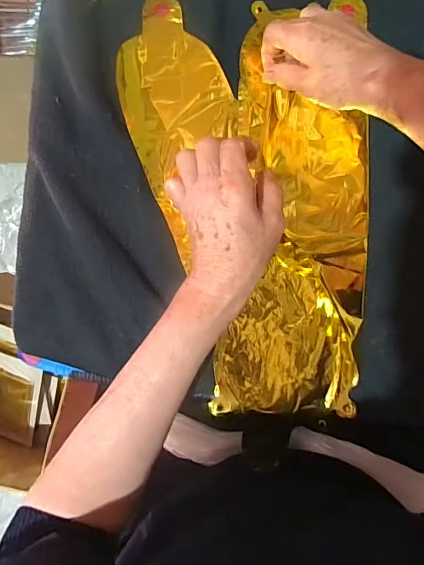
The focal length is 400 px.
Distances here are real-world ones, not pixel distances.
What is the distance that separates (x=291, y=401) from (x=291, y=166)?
0.216m

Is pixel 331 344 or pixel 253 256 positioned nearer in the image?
pixel 253 256

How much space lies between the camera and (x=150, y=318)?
365 mm

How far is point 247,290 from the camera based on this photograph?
32.3 cm

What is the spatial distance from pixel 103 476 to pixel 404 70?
1.209 feet

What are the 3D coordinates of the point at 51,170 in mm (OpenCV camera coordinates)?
(-152, -106, 366)

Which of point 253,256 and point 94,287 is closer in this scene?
point 253,256

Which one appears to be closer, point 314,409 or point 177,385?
point 177,385

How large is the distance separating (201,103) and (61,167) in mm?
148

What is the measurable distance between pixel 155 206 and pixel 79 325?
0.422 ft

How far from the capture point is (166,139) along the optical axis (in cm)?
36.8

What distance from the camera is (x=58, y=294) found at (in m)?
0.368

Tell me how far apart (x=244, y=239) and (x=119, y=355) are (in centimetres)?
15.7

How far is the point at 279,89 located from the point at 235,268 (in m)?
0.191

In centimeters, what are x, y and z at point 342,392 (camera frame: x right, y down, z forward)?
(11.4, 9.4, 36.8)

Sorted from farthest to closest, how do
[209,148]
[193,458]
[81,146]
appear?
[193,458], [81,146], [209,148]

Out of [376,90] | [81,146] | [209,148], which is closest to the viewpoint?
[376,90]

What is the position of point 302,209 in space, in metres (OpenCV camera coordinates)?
(0.085, -0.070, 0.372)

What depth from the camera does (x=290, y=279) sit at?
377 mm

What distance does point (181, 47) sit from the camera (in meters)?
0.365

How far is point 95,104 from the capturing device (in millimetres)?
361

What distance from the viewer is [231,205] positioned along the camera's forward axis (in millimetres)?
314

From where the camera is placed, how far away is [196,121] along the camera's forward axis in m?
0.371
